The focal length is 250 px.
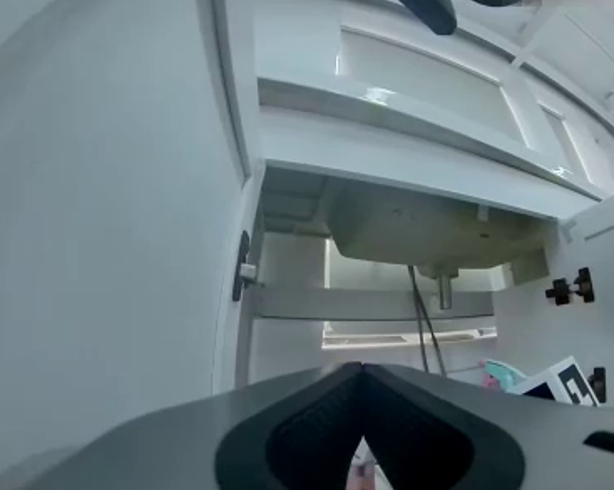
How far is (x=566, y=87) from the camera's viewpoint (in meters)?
1.450

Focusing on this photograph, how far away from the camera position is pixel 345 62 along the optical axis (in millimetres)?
1241

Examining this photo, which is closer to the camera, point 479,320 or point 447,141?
point 447,141

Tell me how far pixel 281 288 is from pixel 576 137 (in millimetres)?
2813

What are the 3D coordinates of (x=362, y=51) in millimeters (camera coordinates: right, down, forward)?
(283, -1203, 1293)

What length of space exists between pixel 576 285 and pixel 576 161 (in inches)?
78.74

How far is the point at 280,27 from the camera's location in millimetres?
1076

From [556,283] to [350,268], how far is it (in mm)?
538

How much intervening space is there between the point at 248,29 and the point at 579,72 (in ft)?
11.454

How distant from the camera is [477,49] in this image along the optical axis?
58.90 inches

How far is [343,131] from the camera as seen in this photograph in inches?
12.35

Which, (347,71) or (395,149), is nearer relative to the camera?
(395,149)

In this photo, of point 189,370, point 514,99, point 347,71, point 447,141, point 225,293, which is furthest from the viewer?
point 514,99

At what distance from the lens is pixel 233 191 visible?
21.2cm

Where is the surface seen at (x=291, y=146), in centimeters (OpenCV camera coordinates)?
(-2.1, -11.8, 29.5)

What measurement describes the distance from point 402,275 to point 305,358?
38.8cm

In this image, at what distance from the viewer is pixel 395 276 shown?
0.748 meters

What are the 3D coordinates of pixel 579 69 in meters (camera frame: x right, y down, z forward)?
(2.712, -1.903, 1.299)

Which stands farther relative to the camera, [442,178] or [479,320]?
[479,320]

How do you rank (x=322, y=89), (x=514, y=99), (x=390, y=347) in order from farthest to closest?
(x=514, y=99), (x=390, y=347), (x=322, y=89)

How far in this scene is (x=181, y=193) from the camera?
0.131 m

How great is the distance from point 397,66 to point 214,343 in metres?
1.725

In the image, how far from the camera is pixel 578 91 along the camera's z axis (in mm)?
1489
